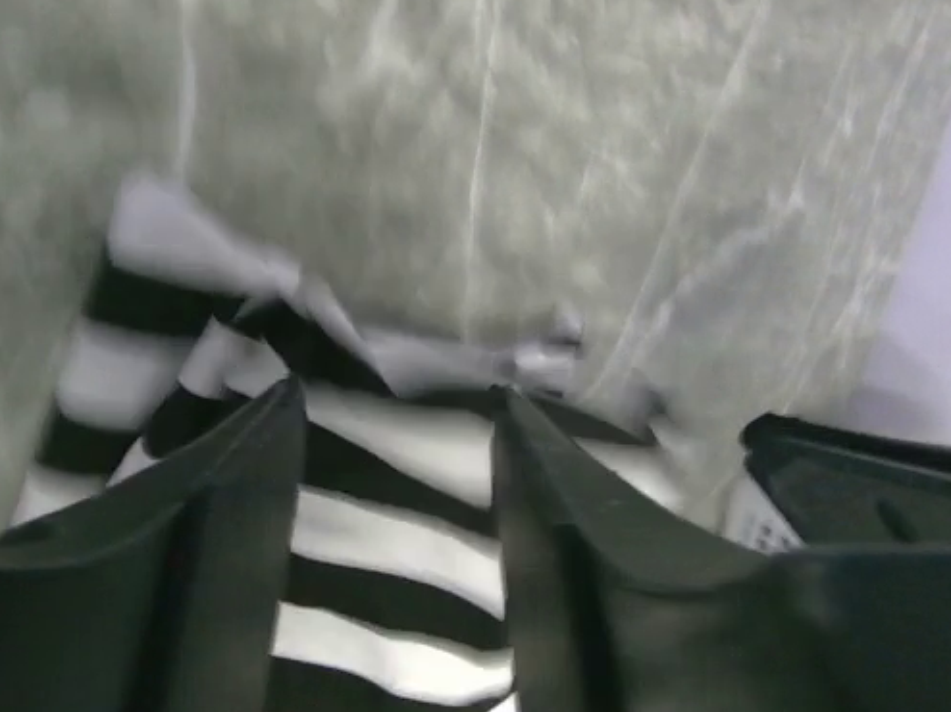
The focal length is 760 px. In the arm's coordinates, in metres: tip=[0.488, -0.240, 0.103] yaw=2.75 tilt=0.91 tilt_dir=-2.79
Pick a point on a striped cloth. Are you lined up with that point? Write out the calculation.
Striped cloth: pixel (387, 651)
Going straight down, the gripper lands at: (213, 311)
Gap right in the image ≈ 0.064 m
Gap up in the image ≈ -0.155 m
Image right, in the arm's axes = (cos(yaw), sin(yaw)) = (cos(2.75), sin(2.75)) = (-0.924, 0.382)
Image up, in the arm's axes = (-sin(yaw), cos(yaw)) = (-0.382, -0.924)
Move = gap right · image right + gap up · image up = 0.064 · (-0.924, 0.382) + (-0.155) · (-0.382, -0.924) = (0.000, 0.168) m
New position = tip + move = (0.488, -0.240) + (0.000, 0.168) = (0.488, -0.072) m
Length of the move = √(0.000² + 0.168²) = 0.168 m
Lined up (within 0.02 m)? 0.168 ≥ 0.02, so no
